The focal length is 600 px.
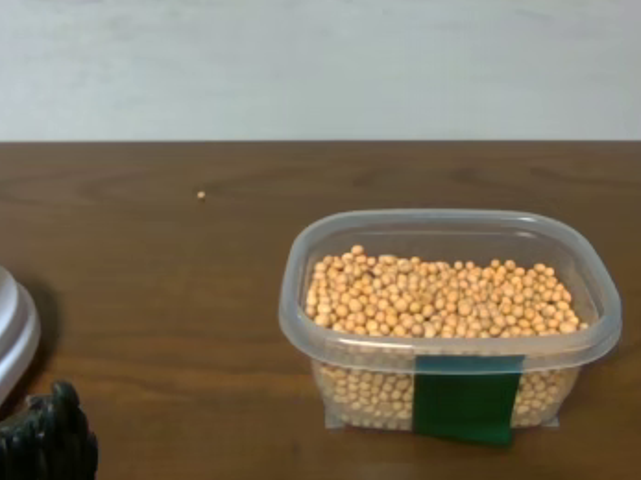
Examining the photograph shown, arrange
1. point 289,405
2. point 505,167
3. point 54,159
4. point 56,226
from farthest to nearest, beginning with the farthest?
point 54,159, point 505,167, point 56,226, point 289,405

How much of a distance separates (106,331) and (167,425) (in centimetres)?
9.4

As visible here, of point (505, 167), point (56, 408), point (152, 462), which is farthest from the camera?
point (505, 167)

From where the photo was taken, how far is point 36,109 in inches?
24.66

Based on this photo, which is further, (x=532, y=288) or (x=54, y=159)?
(x=54, y=159)

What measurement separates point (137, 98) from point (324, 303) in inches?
15.96

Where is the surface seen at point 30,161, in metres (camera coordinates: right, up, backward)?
(-0.279, 0.076, -0.606)

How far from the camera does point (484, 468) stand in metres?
0.28

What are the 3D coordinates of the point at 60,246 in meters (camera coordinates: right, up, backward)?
(-0.194, -0.005, -0.469)

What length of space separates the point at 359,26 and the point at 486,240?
1.013 ft

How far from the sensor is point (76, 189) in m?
0.55

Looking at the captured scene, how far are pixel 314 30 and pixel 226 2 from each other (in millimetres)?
84

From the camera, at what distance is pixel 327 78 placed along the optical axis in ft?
1.93

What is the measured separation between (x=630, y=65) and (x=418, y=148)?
0.739 feet

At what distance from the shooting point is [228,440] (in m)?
0.30

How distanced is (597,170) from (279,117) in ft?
1.03

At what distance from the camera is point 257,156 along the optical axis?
23.41 inches

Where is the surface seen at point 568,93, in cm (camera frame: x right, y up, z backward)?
(25.0, 14.8, -58.0)

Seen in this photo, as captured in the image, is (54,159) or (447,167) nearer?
(447,167)

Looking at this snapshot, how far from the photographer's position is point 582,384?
0.32m

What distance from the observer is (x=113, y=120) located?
2.057 ft

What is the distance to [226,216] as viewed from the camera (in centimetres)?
49.3

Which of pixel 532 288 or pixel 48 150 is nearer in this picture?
pixel 532 288
